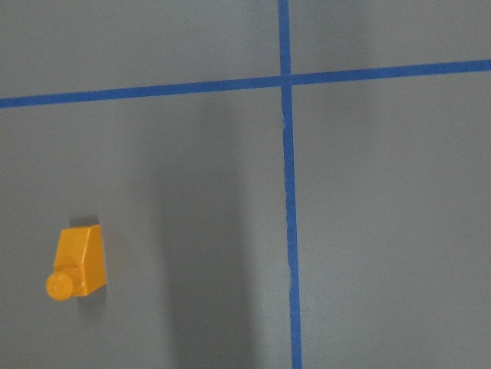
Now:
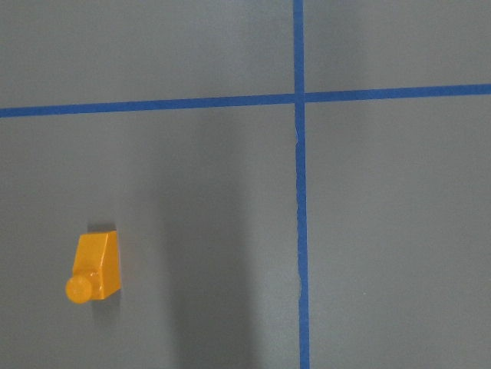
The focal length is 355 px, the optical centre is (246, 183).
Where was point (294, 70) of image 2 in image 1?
[280, 51]
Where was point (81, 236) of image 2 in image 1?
[63, 231]
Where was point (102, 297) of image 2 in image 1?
[85, 293]
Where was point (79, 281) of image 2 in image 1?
[59, 278]
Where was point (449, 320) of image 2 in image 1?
[447, 310]
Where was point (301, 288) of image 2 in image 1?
[292, 280]
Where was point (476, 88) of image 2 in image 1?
[473, 66]
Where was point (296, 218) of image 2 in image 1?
[285, 208]
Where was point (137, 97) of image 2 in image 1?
[116, 84]
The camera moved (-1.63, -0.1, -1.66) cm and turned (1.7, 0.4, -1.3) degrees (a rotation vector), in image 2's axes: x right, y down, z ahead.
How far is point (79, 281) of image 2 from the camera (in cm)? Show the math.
Match in image 1: (59, 278)
Lens distortion: small
With the camera's turn undone = (59, 278) rotated by (-1.7, -0.4, 1.3) degrees = (52, 285)
Parallax in x = 52 - 79 = -27 px
Pixels from centre = 52 - 246 = -194 px
Depth = (focal length × move right - pixels from centre × move ahead) / parallax = (355 × (-1.63) - (-194) × (-1.66)) / (-27) = (-578.65 - 322.04) / (-27) = -900.69 / (-27) = 33.4 cm
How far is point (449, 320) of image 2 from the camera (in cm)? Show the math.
Match in image 1: (447, 310)
Lens distortion: small
With the camera's turn undone = (447, 310) rotated by (-1.7, -0.4, 1.3) degrees = (443, 326)
Parallax in x = 443 - 449 = -6 px, too small to triangulate
Depth by eye ≈ 35.1 cm
